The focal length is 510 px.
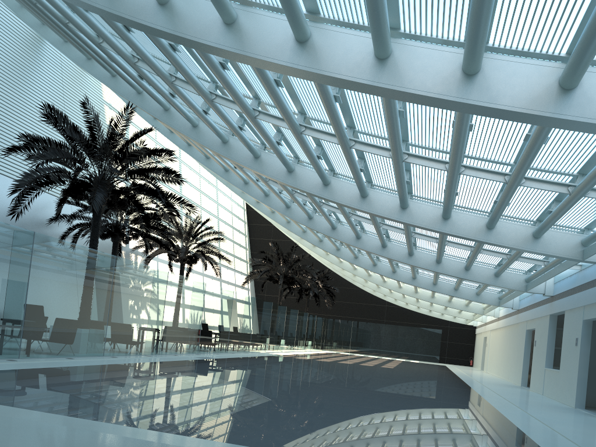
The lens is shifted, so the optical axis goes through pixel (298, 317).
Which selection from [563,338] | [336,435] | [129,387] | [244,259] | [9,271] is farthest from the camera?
[244,259]

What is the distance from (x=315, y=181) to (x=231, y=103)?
10.3 feet

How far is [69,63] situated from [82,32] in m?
15.6

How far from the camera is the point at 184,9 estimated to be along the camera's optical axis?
6.17m

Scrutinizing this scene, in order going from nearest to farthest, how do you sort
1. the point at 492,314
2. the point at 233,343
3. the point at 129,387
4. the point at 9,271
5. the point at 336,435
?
the point at 336,435 → the point at 129,387 → the point at 9,271 → the point at 233,343 → the point at 492,314

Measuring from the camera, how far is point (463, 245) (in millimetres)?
14188

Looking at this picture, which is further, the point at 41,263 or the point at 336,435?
the point at 41,263

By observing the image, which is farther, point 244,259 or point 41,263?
point 244,259

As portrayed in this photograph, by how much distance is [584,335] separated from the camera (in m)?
13.0

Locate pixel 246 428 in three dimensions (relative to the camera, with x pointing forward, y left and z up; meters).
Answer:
(5.99, 0.61, -1.30)

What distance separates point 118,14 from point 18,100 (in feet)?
53.3

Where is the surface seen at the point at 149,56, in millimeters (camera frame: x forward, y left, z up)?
(9013, 2631, 4649)

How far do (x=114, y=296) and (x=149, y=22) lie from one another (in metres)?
8.31

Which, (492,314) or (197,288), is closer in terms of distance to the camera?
(197,288)

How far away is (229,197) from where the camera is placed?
41498 mm

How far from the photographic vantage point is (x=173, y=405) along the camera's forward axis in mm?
6991

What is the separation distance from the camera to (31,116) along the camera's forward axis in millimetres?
20091

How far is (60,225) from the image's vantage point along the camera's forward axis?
21.0 metres

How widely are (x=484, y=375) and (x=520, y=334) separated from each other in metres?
5.56

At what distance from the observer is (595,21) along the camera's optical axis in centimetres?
407

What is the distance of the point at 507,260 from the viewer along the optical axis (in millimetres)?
14129

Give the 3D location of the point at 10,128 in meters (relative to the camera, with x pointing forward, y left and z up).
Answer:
(18.92, 10.71, 7.05)

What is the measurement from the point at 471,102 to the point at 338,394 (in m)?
6.59
